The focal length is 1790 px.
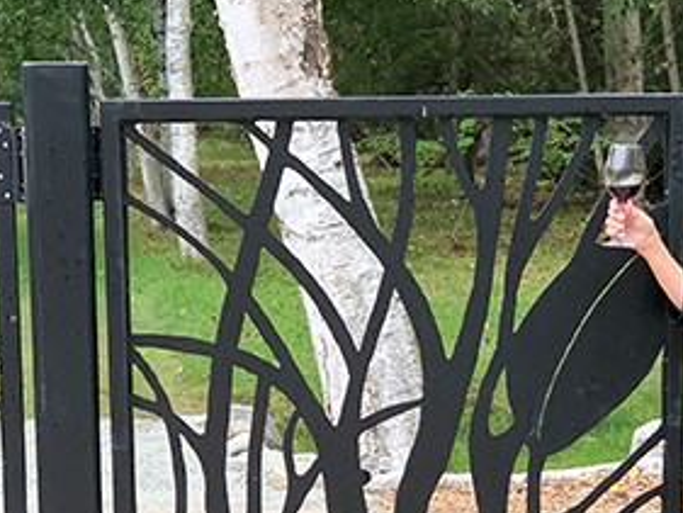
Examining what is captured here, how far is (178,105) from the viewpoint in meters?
4.18

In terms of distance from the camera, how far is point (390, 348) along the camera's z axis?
9494mm

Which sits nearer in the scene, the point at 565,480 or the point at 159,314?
the point at 565,480

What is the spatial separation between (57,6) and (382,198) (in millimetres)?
6700

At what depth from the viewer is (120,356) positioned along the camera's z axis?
4.20 metres

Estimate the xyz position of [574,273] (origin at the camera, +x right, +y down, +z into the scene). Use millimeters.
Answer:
(565, 40, 4319)

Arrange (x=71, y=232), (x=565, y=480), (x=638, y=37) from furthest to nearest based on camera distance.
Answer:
1. (x=638, y=37)
2. (x=565, y=480)
3. (x=71, y=232)

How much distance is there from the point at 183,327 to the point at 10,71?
25.5 feet

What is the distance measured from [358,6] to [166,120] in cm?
2023

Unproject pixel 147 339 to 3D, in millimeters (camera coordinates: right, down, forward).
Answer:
(-447, 191, 4158)

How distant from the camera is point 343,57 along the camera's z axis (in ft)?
85.7

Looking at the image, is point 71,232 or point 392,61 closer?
point 71,232

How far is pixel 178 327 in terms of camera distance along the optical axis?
15951mm

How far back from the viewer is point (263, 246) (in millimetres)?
4281

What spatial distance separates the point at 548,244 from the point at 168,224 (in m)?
15.7

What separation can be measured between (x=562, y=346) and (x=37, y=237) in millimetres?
1274

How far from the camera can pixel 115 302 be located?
13.7 ft

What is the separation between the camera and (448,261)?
20.2 metres

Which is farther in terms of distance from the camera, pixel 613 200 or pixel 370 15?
pixel 370 15

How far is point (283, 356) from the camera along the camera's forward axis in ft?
13.9

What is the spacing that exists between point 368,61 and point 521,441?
2214cm

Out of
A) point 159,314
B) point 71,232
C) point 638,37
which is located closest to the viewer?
point 71,232

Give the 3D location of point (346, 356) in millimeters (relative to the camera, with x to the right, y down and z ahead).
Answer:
(12, 238, 4288)
